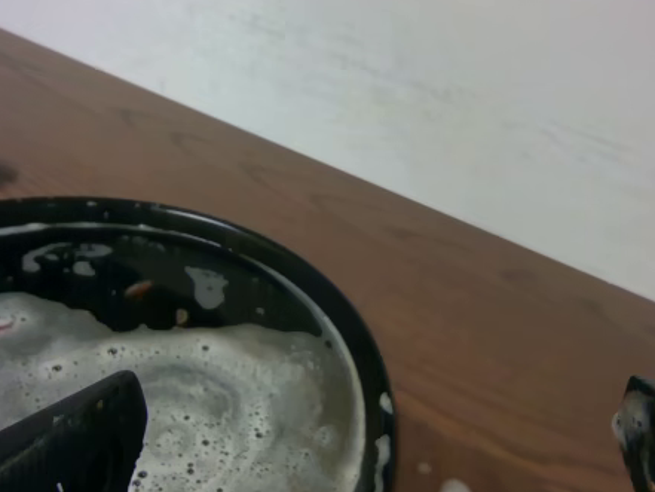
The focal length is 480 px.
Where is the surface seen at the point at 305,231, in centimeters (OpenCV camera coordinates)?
(-2.1, -1.5, 49.8)

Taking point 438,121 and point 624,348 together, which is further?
point 438,121

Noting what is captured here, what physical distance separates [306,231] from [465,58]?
0.271 metres

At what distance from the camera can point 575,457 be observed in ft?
1.059

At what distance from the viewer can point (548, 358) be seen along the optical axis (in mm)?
409

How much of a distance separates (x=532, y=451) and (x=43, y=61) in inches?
31.25

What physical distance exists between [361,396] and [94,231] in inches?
9.84

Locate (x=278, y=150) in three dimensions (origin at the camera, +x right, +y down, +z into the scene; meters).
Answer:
(-0.064, -0.128, 0.656)

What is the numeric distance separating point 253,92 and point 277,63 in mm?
56

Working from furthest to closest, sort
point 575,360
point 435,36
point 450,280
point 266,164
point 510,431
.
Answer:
point 266,164
point 435,36
point 450,280
point 575,360
point 510,431

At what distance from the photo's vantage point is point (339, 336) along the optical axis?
1.165 feet

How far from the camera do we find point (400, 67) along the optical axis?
569 millimetres

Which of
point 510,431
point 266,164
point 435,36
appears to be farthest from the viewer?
point 266,164

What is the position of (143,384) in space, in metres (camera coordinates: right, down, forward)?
(-0.108, 0.082, 0.299)

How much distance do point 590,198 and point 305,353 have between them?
0.409m

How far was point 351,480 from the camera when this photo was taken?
269 millimetres

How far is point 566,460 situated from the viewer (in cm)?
31.9

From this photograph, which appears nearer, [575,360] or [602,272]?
[575,360]

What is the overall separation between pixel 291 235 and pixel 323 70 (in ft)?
0.811

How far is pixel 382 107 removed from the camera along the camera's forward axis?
0.597m

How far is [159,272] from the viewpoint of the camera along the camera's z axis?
0.379m

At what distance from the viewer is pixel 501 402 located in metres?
0.352

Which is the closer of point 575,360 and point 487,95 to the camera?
point 575,360
